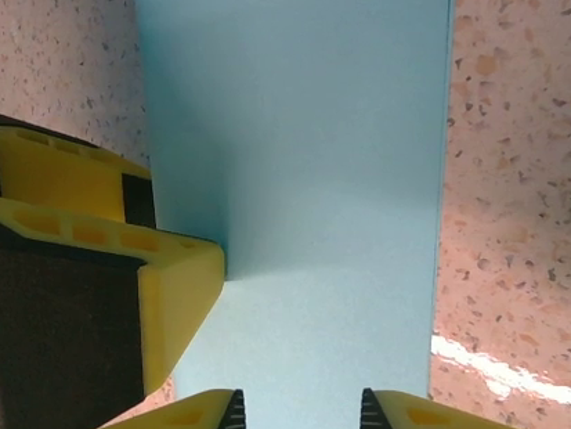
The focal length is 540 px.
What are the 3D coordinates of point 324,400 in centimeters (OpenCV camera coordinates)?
(1.1, 5.5, 16.0)

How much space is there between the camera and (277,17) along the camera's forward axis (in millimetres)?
139

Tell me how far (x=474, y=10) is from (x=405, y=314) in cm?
7.3

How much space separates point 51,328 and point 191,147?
69mm

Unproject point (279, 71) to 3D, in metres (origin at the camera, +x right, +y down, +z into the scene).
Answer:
(-0.001, -0.038, 0.142)

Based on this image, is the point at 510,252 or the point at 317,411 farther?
the point at 317,411

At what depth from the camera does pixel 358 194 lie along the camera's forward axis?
138 millimetres

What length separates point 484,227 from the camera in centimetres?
11.8

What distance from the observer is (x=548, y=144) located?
10.5 cm

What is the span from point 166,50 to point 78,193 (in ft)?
0.18

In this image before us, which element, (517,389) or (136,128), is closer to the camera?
(517,389)

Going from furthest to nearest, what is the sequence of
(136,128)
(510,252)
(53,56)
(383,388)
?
(53,56) → (136,128) → (383,388) → (510,252)

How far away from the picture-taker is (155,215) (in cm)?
18.6

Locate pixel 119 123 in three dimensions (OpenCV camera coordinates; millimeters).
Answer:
(-64, -35, 208)

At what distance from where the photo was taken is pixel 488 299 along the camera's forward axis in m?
0.12

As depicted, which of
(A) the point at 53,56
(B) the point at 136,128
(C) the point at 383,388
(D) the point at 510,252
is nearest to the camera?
(D) the point at 510,252

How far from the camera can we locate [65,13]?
220 millimetres

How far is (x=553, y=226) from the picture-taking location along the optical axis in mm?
108

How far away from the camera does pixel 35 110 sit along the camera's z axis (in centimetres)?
25.6

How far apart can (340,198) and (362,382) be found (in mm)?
52

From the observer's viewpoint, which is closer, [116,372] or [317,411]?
[116,372]

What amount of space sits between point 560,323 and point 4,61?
0.887 feet

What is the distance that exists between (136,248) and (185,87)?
55mm
